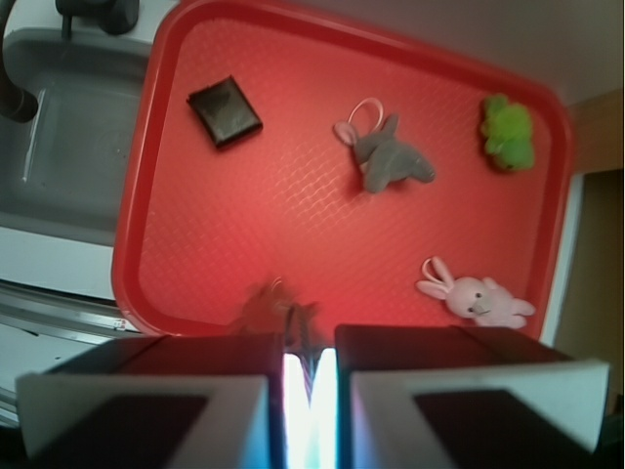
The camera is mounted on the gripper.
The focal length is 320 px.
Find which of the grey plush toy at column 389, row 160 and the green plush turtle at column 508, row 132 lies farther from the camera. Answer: The green plush turtle
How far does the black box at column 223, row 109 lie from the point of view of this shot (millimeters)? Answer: 254 mm
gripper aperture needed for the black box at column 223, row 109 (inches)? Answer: 1.6 in
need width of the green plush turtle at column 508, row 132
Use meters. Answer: 0.048 m
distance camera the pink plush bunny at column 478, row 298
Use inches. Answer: 11.4 in
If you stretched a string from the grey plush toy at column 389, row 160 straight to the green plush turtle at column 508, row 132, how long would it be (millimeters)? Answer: 142 mm
